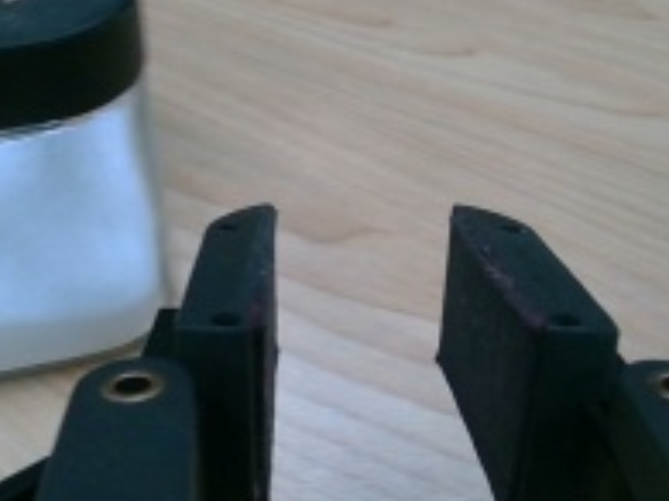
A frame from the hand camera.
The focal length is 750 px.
[request] Is the point at (101,382) nearer to the point the photo was taken from than the point at (190,12)?
[reply] yes
[request] Quick one: depth of the point at (324,245)? (Unit: inches)
[reply] 7.6
[request] I'm trying to figure out how much farther back the point at (632,135) is than the point at (252,272). Any idea? (Unit: inches)
[reply] 5.6
[request] What's the depth of the point at (276,159) in this frame? (Unit: inches)
[reply] 8.5
[request] how far is it the point at (36,176) to the point at (324,245)
(Unit: inches)
[reply] 3.2
[request] I need the actual distance from the point at (101,382) to the point at (190,12), not the on-screen one. (Unit: inches)
[reply] 8.8
[request] Range to the point at (36,176)? (Unit: inches)
[reply] 5.1
